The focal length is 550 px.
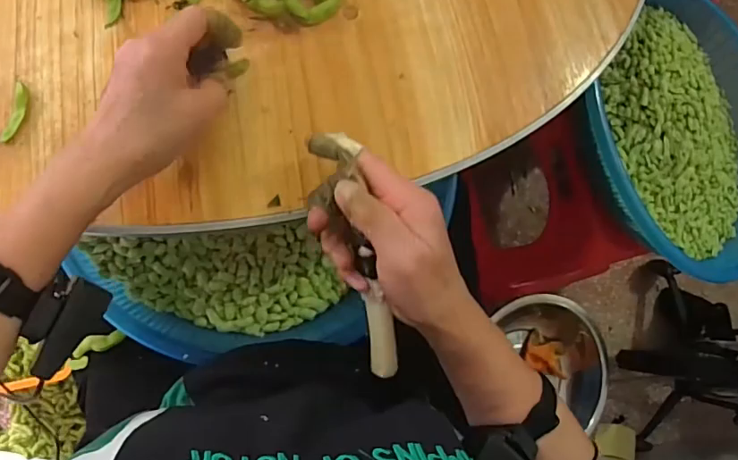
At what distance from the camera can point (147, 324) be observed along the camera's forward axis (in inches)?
19.03

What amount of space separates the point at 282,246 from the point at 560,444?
350 millimetres

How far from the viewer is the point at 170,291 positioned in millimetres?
539

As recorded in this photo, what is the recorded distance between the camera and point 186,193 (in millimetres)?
372

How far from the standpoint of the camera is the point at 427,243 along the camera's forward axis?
12.67 inches

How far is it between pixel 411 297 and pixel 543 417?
144 mm

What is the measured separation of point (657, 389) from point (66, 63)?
1547 mm

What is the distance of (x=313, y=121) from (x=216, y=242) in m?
0.230

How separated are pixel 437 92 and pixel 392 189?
5.00 inches

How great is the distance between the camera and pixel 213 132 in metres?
0.378

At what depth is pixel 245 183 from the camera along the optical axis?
0.380 metres

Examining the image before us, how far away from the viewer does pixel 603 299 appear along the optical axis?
1.314 m

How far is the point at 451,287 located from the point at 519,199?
1.006 meters

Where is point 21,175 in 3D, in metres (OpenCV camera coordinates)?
(-0.252, -0.045, 0.345)

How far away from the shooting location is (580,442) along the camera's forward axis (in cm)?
37.9

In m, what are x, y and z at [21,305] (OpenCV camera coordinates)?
(-0.202, 0.044, 0.275)

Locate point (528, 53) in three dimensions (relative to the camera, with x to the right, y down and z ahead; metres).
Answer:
(0.144, -0.149, 0.446)

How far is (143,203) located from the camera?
365mm
